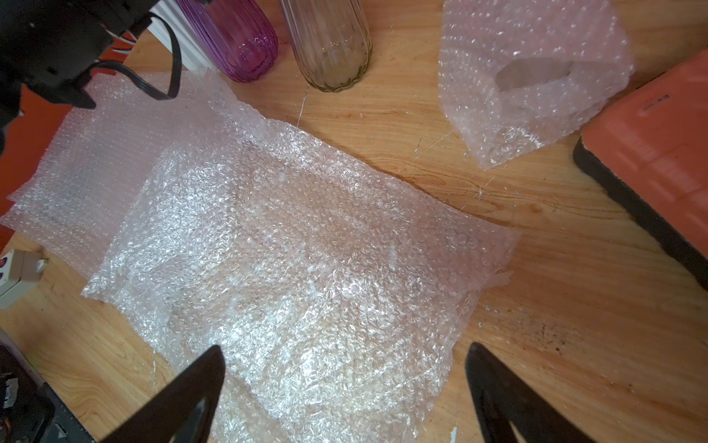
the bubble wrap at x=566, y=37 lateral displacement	right 126 millimeters
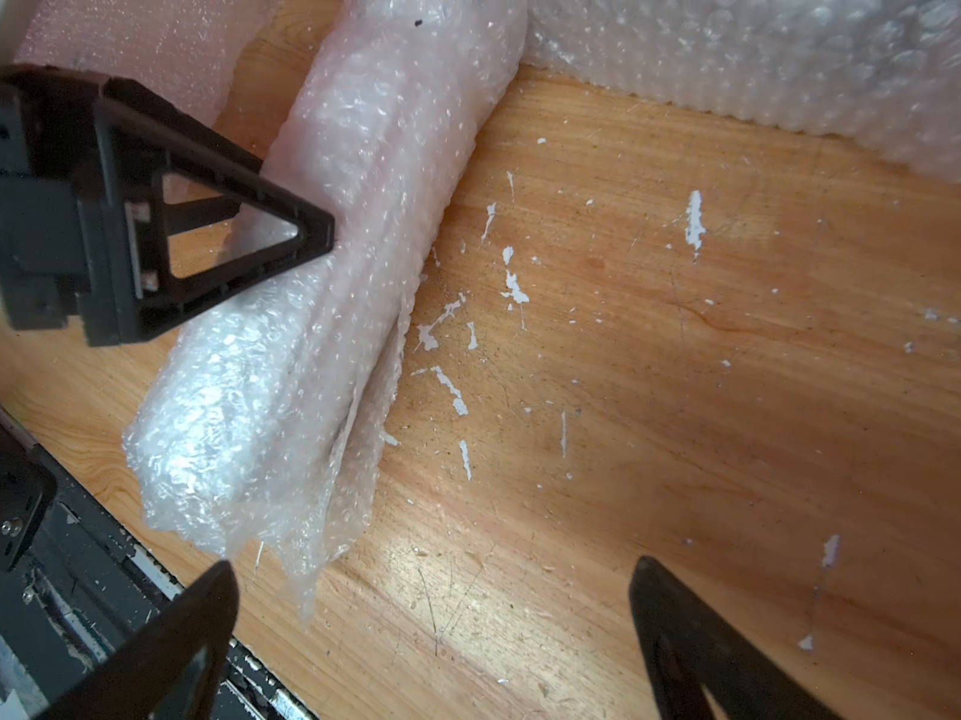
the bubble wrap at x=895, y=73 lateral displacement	right 145 millimeters
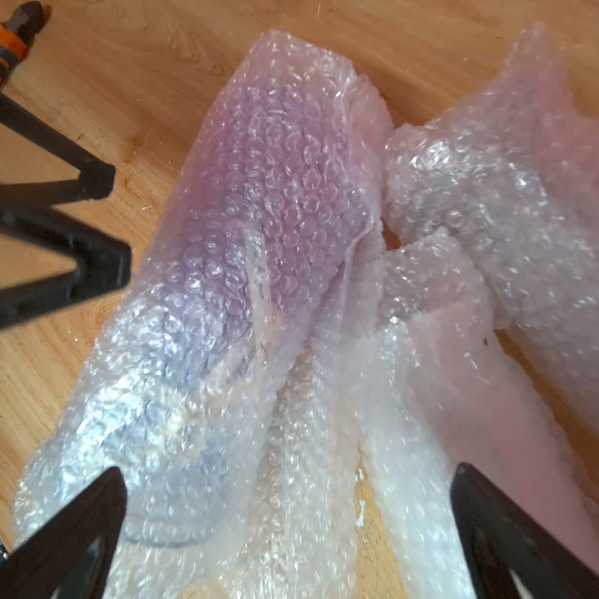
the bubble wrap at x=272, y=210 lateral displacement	left 10 millimeters
